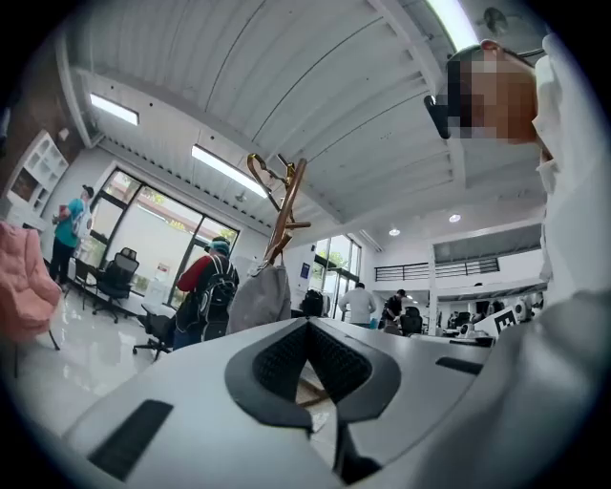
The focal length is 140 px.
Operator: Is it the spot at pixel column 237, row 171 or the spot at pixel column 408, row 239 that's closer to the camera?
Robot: the spot at pixel column 237, row 171
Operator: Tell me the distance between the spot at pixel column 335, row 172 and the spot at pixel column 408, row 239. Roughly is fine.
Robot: about 6.9 m
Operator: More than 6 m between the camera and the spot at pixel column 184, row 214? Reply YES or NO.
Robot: NO
